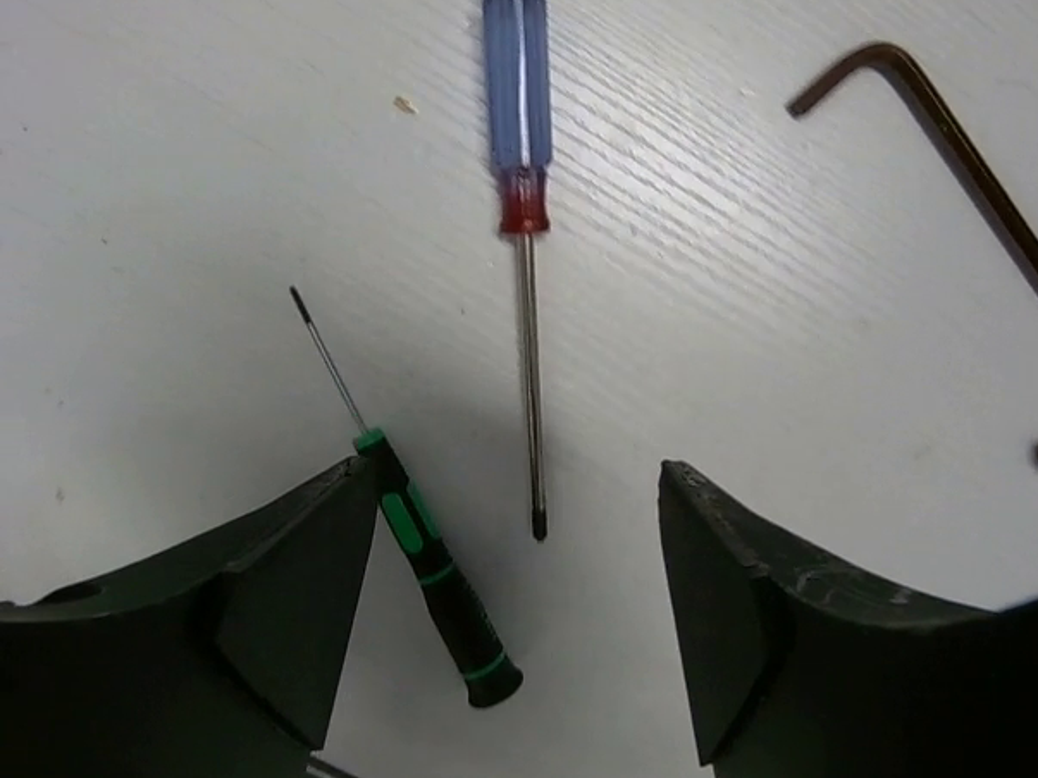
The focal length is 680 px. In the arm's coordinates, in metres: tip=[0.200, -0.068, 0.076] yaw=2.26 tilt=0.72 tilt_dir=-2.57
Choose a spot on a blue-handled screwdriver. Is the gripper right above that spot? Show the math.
Blue-handled screwdriver: pixel (517, 80)
Spot straight below the gripper: (502, 411)
Offset right in the image ~ 0.005 m
Offset up in the image ~ 0.096 m
Image right, in the arm's axes = (cos(yaw), sin(yaw)) = (cos(2.26), sin(2.26)) = (-0.636, 0.772)
Image up, in the arm's axes = (-sin(yaw), cos(yaw)) = (-0.772, -0.636)
Move = offset right * image right + offset up * image up = 0.005 * (-0.636, 0.772) + 0.096 * (-0.772, -0.636) = (-0.077, -0.057) m
Goal = tip + move = (0.200, -0.068) + (-0.077, -0.057) = (0.123, -0.125) m
Length of the move = sqrt((-0.077)**2 + (-0.057)**2) = 0.096 m
Lined up (within 0.02 m)? 0.096 >= 0.02, so no
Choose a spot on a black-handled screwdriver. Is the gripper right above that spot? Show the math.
Black-handled screwdriver: pixel (431, 579)
Spot straight below the gripper: (502, 411)
Offset right in the image ~ -0.024 m
Offset up in the image ~ -0.053 m
Image right, in the arm's axes = (cos(yaw), sin(yaw)) = (cos(2.26), sin(2.26)) = (-0.636, 0.772)
Image up, in the arm's axes = (-sin(yaw), cos(yaw)) = (-0.772, -0.636)
Move = offset right * image right + offset up * image up = -0.024 * (-0.636, 0.772) + (-0.053) * (-0.772, -0.636) = (0.056, 0.015) m
Goal = tip + move = (0.200, -0.068) + (0.056, 0.015) = (0.256, -0.053) m
Length of the move = sqrt(0.056**2 + 0.015**2) = 0.058 m
Lined up (within 0.02 m)? 0.058 >= 0.02, so no
